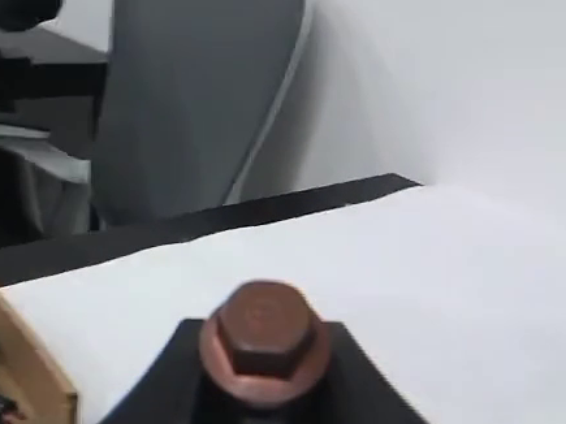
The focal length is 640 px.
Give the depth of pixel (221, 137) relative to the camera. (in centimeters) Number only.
93.6
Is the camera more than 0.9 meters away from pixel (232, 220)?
no
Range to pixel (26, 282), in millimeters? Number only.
488
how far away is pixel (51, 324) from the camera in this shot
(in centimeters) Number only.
44.4
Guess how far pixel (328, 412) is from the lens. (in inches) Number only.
3.8
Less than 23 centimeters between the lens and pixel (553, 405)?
no
